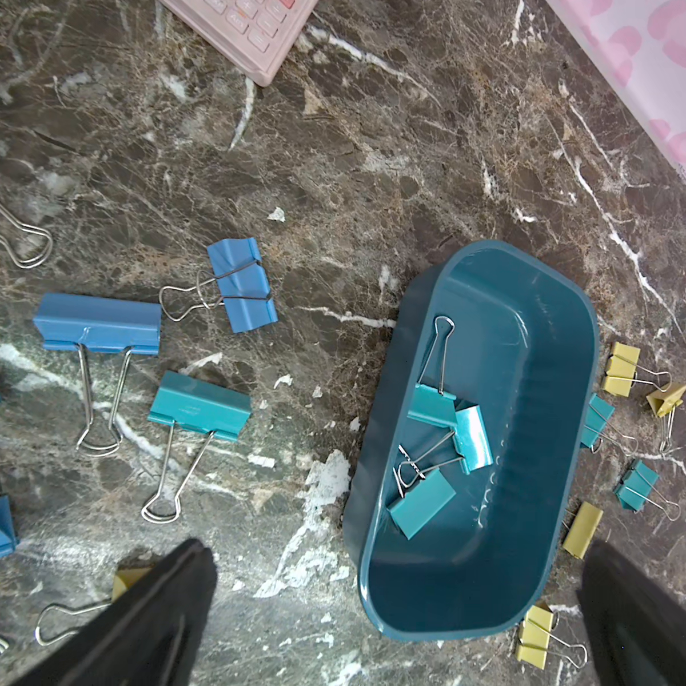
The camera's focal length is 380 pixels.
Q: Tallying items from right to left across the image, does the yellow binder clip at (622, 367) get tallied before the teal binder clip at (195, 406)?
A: Yes
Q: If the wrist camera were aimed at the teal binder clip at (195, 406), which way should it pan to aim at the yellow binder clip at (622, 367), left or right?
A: Right
